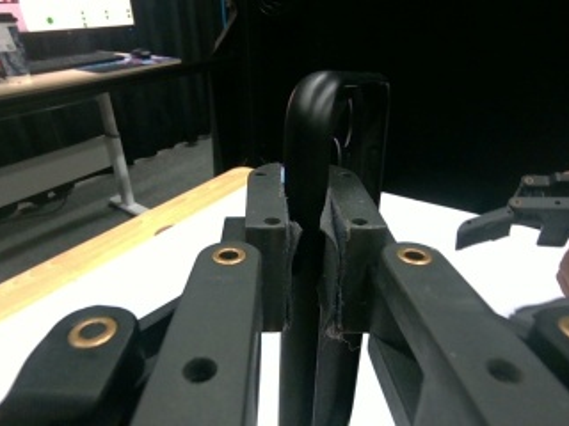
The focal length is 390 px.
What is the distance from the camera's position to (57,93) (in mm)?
1026

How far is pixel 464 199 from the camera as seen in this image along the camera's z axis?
110.6cm

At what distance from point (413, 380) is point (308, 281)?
0.132 ft

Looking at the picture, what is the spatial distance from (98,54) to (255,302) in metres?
1.75

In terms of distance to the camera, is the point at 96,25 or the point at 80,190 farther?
the point at 80,190

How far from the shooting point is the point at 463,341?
0.06 metres

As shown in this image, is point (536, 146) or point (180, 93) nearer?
point (536, 146)

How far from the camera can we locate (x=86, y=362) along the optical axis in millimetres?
53

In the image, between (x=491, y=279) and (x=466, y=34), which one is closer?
(x=491, y=279)

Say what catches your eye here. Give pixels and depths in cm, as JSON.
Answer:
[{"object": "phone case", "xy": [324, 125], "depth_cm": 9.5}]

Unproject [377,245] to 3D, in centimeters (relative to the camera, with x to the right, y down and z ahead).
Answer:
(2.1, 0.7, 8.6)

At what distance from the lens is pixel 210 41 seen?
247.4cm

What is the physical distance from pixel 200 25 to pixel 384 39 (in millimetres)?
1649

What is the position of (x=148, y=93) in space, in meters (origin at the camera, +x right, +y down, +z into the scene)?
(-0.808, -0.713, 2.264)

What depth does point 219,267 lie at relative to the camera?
0.07m

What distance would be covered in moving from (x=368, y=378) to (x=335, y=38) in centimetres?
112.6

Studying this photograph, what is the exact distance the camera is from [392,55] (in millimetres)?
1105

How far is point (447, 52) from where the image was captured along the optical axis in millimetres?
1001
